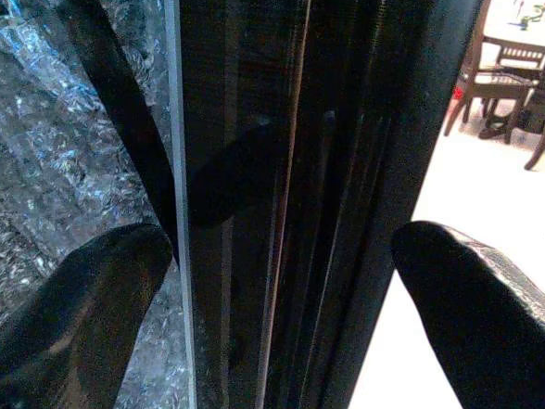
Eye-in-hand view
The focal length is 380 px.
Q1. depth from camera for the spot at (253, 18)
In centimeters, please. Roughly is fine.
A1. 8 centimeters.

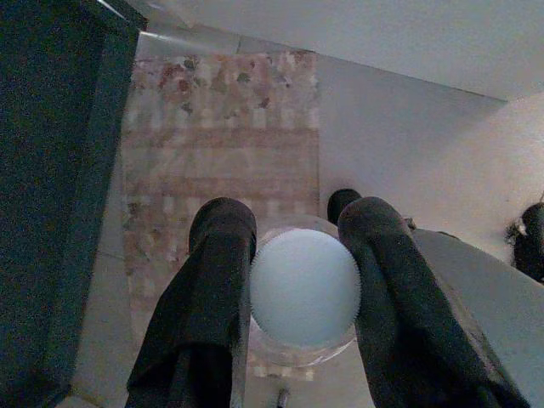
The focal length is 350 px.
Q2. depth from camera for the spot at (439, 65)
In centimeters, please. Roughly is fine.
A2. 49 centimeters.

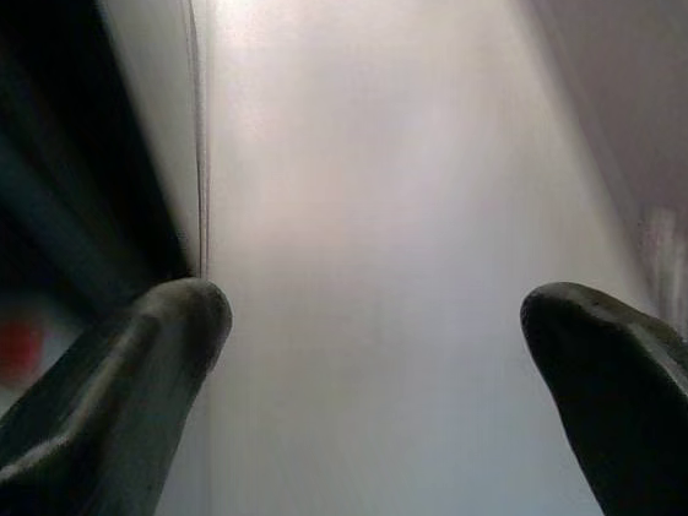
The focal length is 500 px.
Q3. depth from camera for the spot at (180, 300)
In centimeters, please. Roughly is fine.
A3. 9 centimeters.

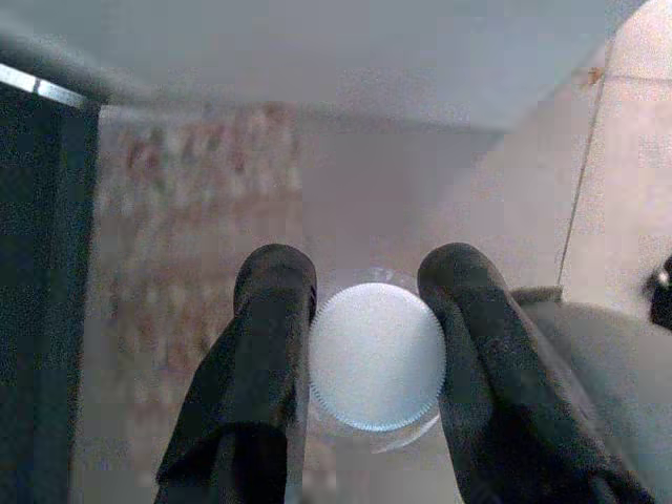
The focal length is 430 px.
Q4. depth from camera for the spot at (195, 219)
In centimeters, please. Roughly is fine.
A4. 70 centimeters.

